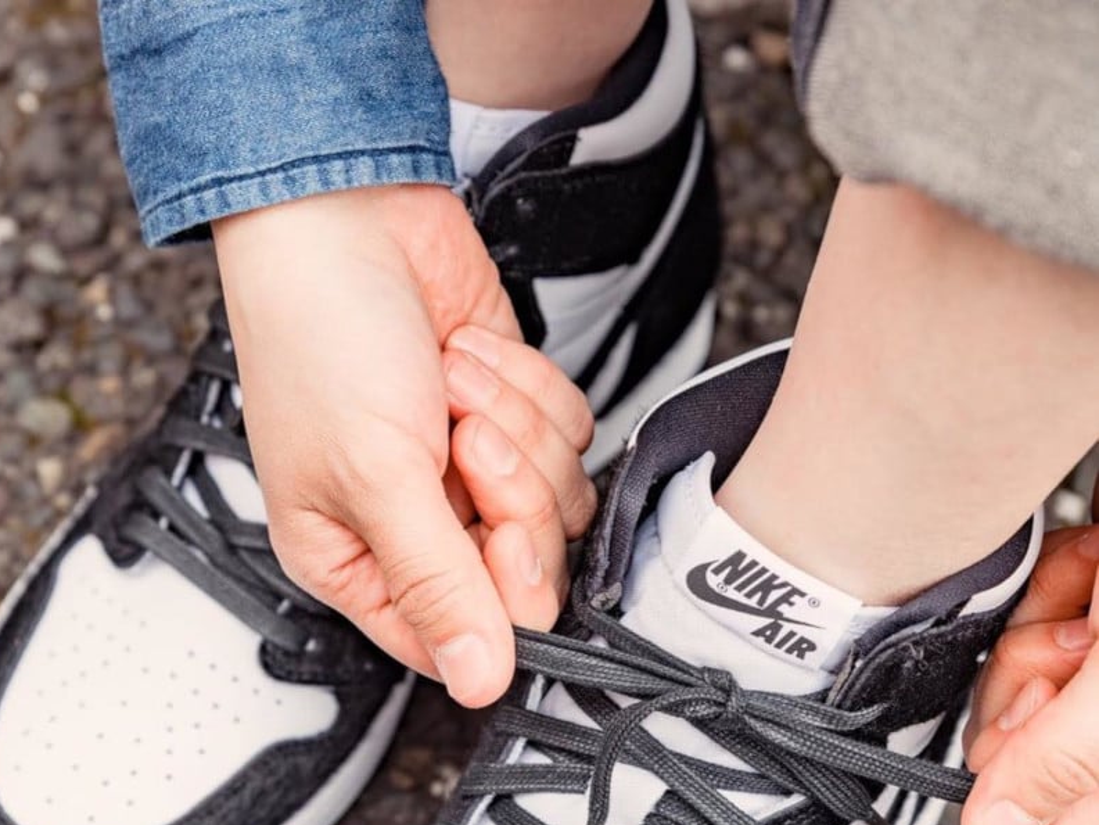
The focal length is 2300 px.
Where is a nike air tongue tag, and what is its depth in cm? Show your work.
Position in the image: (753, 583)
Edges: (661, 505), (836, 655)
Size in pixels = √((836 − 661)² + (655 − 505)²) = 230 px
Physical size ≈ 5.1 cm
Depth = focal length × physical size / size in pixels = 2300 × 5.1 / 230 = 51.0 cm
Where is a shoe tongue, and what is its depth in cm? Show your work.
Position in the image: (733, 596)
Edges: (639, 533), (836, 666)
Size in pixels = √((836 − 639)² + (666 − 533)²) = 238 px
Physical size ≈ 5.3 cm
Depth = focal length × physical size / size in pixels = 2300 × 5.3 / 238 = 51.2 cm
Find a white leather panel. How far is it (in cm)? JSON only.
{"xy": [133, 706], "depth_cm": 60.1}
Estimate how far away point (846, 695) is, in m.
0.52
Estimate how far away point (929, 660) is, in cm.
51.5
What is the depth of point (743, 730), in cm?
52.7
